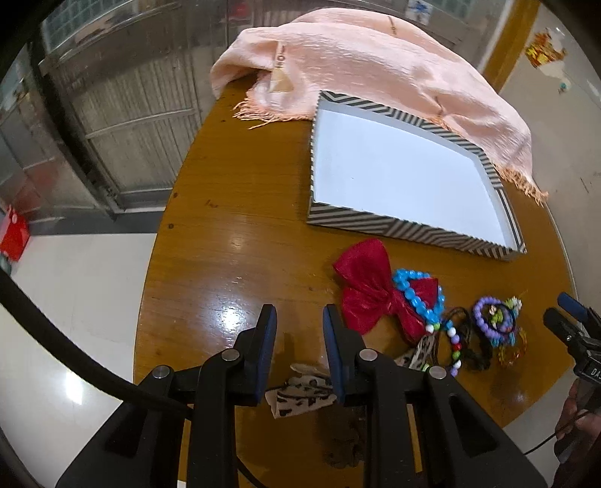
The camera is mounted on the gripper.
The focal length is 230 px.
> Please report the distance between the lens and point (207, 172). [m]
0.246 metres
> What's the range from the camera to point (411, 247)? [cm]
23.2 centimetres
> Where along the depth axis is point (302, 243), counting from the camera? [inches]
8.6 inches
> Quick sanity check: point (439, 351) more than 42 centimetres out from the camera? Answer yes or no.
No
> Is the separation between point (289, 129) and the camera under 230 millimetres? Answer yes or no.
No
